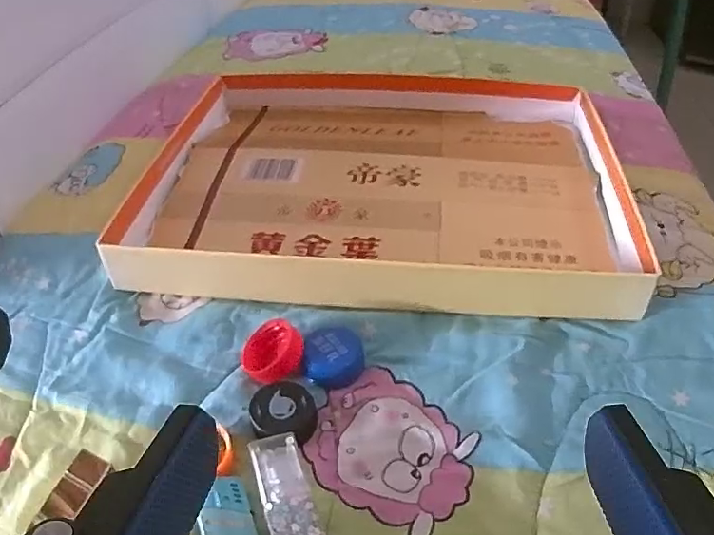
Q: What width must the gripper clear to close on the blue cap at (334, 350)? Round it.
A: About 3cm.
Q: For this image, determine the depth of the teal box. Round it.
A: Maybe 20cm.
